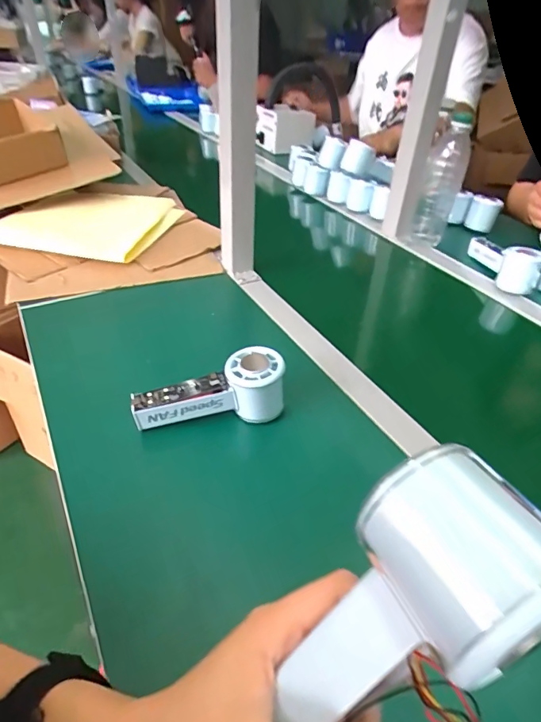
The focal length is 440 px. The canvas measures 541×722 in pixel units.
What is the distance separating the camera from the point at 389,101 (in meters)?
1.540

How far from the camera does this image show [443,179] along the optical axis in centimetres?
77.9

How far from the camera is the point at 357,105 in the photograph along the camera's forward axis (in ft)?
5.591

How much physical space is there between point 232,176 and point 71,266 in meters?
0.293

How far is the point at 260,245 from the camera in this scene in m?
1.121

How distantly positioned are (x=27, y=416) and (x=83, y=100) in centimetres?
191.5

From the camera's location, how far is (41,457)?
3.981 feet

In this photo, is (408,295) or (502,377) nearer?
(408,295)

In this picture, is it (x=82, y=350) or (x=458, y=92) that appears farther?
(x=458, y=92)

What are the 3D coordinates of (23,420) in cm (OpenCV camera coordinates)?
(-63.0, 15.1, 113.3)

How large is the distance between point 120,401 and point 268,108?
0.990 meters

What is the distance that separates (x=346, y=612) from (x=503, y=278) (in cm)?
66.2

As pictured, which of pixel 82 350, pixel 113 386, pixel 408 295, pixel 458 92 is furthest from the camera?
pixel 458 92

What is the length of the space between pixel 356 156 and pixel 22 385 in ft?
3.013

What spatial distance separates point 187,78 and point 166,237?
1.897 m

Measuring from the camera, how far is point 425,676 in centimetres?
16.1

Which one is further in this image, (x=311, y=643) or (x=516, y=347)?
(x=516, y=347)

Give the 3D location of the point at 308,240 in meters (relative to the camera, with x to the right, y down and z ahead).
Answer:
(0.095, -0.296, 1.094)

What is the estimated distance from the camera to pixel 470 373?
108.0cm

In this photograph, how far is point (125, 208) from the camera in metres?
0.884

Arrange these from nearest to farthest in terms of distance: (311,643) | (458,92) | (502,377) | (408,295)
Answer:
(311,643), (408,295), (502,377), (458,92)

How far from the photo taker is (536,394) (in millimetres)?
1054

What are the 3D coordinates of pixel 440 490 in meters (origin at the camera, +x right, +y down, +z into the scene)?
(0.058, 0.044, 0.151)
